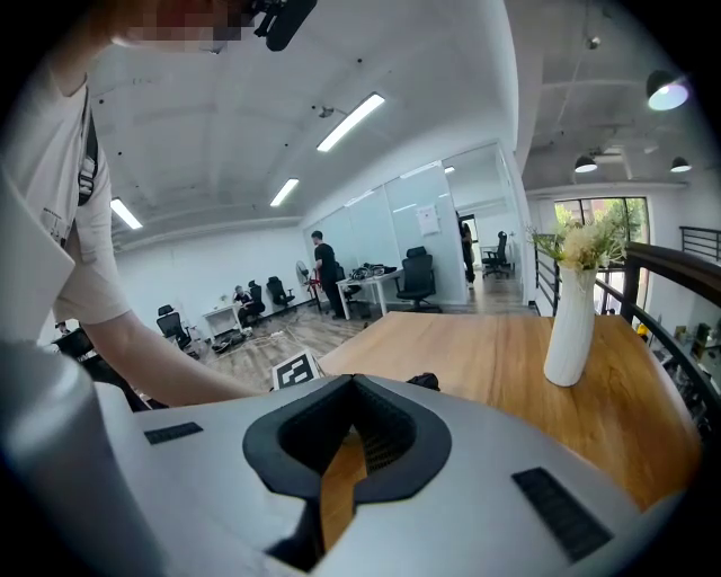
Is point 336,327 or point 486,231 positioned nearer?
point 336,327

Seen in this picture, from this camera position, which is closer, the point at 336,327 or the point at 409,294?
the point at 409,294

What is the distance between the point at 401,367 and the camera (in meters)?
0.464

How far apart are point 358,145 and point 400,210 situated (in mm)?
1694

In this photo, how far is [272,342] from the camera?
279.2 centimetres

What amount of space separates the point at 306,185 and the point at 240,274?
119.58 inches

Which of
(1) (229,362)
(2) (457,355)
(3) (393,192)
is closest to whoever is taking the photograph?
(2) (457,355)

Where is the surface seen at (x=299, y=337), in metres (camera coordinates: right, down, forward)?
(-1.068, 0.854, 2.802)

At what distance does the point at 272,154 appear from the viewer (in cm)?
274.8

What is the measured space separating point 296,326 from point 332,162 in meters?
3.772

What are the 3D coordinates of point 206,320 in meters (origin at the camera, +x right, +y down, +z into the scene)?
(-3.722, 0.782, 3.264)

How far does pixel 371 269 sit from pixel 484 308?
1.894 metres

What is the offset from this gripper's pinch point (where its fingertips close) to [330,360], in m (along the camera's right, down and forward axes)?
(-0.103, 0.210, 0.487)

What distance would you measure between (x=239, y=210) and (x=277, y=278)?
2156 mm

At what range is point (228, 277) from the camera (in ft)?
12.465

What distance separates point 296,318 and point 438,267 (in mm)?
3245

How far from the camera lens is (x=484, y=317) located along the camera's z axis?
575mm

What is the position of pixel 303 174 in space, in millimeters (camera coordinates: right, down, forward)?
(-1425, -2853, 3681)

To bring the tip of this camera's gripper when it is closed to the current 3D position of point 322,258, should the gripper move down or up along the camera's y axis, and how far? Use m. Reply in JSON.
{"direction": "up", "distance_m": 0.586}

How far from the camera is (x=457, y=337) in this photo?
52.0cm

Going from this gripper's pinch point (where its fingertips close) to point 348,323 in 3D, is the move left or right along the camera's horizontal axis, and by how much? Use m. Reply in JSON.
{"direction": "left", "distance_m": 0.207}

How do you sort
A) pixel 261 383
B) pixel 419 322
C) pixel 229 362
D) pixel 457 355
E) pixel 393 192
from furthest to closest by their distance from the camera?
pixel 393 192
pixel 229 362
pixel 261 383
pixel 419 322
pixel 457 355

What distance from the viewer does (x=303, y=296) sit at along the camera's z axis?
16.892 feet

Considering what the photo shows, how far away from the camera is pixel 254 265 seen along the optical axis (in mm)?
4235

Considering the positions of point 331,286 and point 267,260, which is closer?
point 331,286

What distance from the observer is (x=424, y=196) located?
8.286 feet

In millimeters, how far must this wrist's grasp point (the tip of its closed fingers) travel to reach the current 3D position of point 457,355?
461
